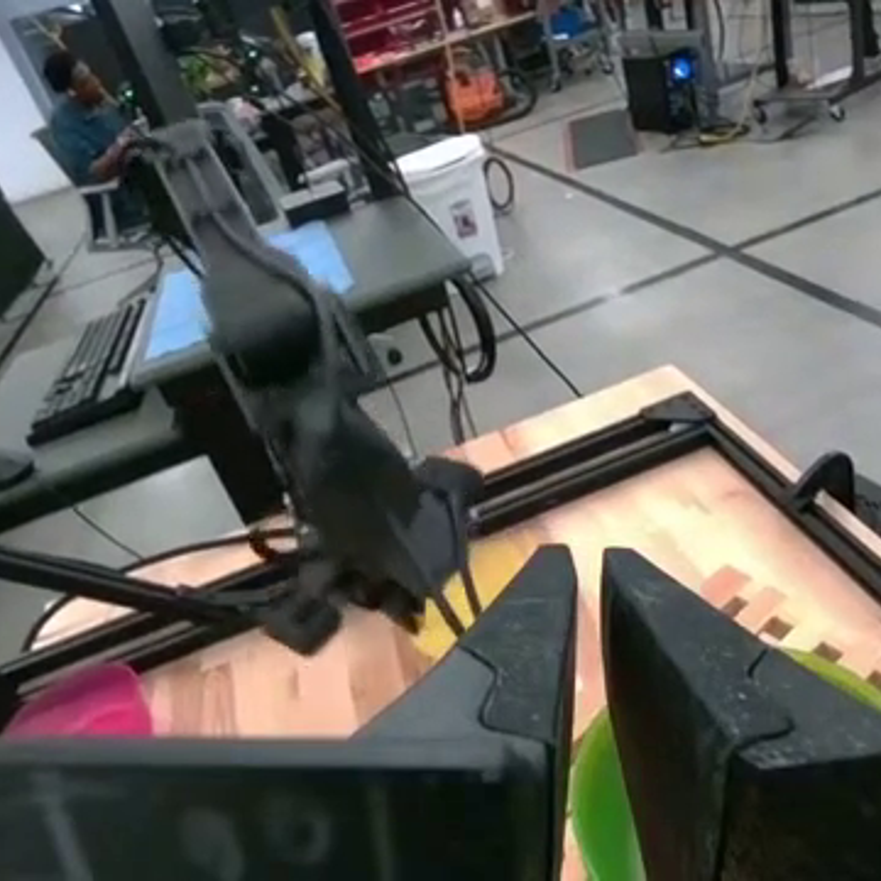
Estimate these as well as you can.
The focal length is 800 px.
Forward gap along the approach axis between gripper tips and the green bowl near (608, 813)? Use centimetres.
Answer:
Estimated 11.3 cm.
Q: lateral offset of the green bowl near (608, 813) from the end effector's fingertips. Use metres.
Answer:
Maybe 0.021 m right.
